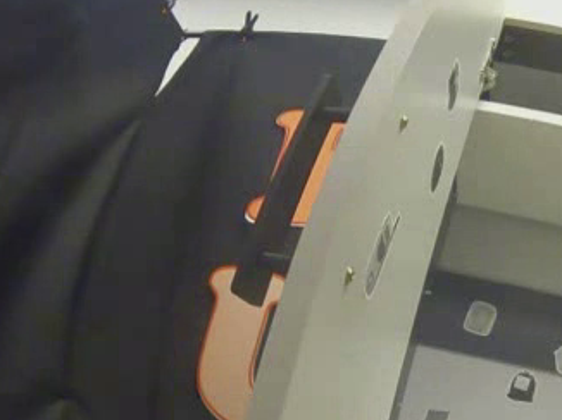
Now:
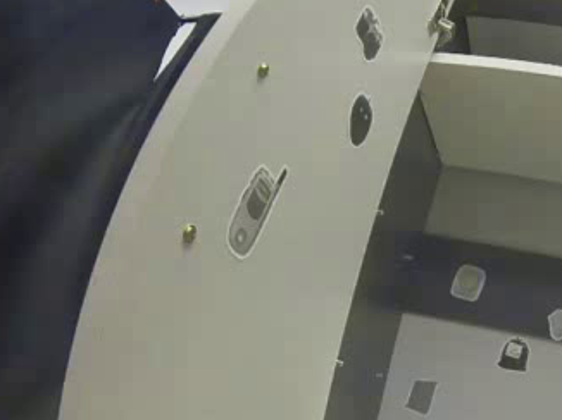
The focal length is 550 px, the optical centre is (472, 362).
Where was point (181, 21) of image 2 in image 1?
[185, 36]
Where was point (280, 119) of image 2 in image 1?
[402, 168]
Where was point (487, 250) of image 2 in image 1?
[497, 288]
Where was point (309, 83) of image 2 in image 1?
[420, 133]
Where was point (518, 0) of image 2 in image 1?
[548, 52]
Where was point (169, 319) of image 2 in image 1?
[325, 354]
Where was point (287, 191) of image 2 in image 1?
[396, 236]
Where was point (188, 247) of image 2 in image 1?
[346, 288]
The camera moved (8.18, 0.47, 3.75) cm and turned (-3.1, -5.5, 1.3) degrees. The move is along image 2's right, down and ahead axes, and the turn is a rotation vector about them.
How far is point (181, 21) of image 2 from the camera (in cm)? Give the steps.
In image 1: (185, 36)
Lens distortion: too large to triangulate
Depth by eye ≈ 94.1 cm
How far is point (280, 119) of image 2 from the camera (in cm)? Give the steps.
In image 1: (402, 168)
Lens distortion: too large to triangulate
Depth by eye ≈ 23.9 cm
